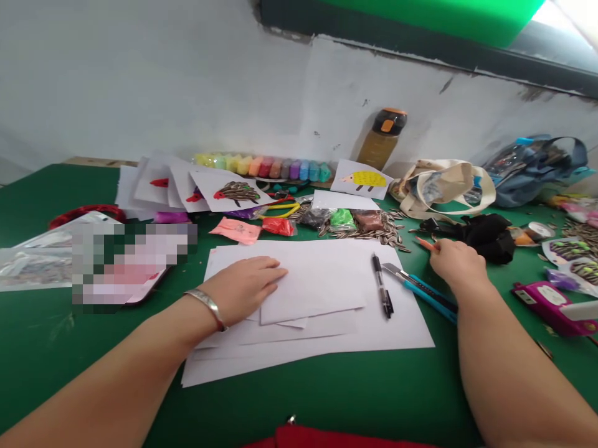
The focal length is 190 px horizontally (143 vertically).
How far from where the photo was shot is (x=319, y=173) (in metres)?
0.492

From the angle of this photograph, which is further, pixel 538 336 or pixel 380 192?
pixel 380 192

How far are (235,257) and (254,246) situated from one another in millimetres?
37

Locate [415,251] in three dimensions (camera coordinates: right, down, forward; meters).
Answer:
(0.238, 0.074, 0.362)

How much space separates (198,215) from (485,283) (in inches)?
19.77

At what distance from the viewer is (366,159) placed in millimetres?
457

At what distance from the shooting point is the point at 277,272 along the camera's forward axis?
27.4 cm

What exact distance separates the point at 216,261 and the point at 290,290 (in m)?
0.136

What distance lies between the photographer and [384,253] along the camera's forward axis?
35.0 centimetres

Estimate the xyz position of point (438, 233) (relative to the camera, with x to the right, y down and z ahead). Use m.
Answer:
(0.318, 0.028, 0.397)

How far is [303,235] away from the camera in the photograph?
14.69 inches

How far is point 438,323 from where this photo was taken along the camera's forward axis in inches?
10.11

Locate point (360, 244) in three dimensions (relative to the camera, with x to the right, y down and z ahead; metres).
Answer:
(0.123, 0.053, 0.367)

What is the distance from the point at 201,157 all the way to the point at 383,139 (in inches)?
16.06

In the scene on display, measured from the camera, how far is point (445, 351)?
230 mm

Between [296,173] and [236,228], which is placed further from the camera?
[296,173]

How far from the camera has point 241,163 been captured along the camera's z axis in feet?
1.572

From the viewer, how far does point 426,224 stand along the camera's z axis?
15.37 inches

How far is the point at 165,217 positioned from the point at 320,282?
0.308 meters

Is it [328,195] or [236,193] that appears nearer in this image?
[236,193]

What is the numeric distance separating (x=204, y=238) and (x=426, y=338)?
0.397 m
